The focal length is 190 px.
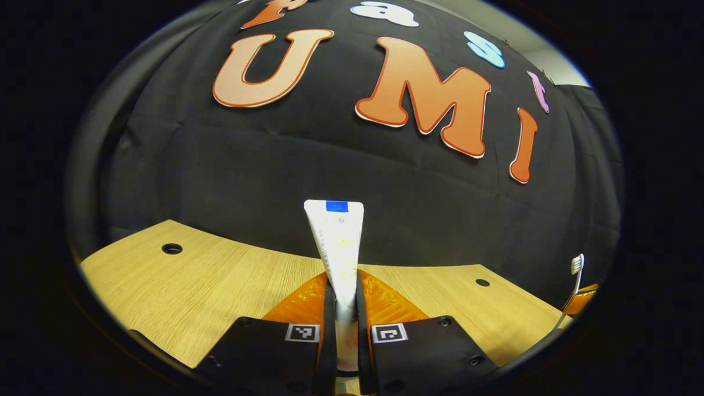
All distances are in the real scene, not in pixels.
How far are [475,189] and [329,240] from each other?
1.710 ft

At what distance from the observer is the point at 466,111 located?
394 mm

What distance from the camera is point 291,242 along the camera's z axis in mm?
443

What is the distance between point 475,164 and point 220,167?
68.0 cm

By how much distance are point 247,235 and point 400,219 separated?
0.398 meters

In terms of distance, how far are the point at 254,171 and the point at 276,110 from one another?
16.7 centimetres

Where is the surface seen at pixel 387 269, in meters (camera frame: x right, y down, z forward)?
(0.099, 0.223, 0.474)

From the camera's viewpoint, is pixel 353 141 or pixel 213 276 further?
pixel 353 141

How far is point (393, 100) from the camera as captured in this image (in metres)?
0.376

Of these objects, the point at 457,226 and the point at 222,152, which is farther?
the point at 457,226

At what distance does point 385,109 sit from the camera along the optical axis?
0.381 metres

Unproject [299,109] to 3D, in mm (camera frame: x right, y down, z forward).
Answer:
(-115, -222, 361)

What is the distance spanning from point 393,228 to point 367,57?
1.655 feet

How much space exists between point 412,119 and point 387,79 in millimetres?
127

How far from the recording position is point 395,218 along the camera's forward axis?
1.516 feet

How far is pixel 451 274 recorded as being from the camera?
48.6cm

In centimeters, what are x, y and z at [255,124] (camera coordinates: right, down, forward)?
(-21.7, -19.1, 35.6)

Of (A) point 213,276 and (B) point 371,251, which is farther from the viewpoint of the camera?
(B) point 371,251

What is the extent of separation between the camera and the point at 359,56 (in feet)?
1.093

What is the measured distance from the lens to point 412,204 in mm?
457

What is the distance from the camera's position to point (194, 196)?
0.374 meters
